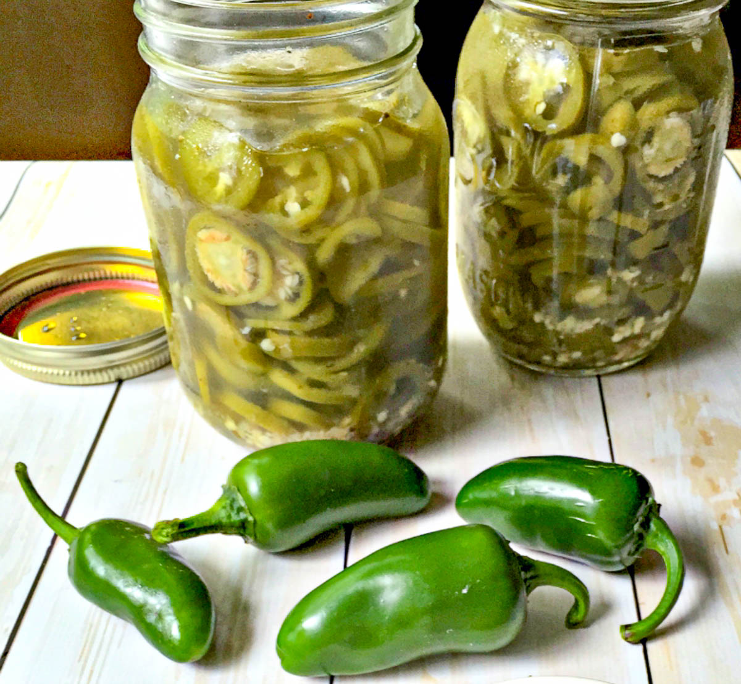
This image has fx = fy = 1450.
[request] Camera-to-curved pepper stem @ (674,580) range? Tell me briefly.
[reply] Looks like 38 centimeters.
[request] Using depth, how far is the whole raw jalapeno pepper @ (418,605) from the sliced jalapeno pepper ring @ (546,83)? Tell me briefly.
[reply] approx 16 centimeters
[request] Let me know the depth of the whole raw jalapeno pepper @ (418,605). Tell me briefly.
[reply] Estimated at 37 centimeters.
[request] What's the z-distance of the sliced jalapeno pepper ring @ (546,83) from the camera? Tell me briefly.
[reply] 43 centimeters from the camera.
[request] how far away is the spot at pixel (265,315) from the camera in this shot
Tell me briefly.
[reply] 41 centimeters or so.
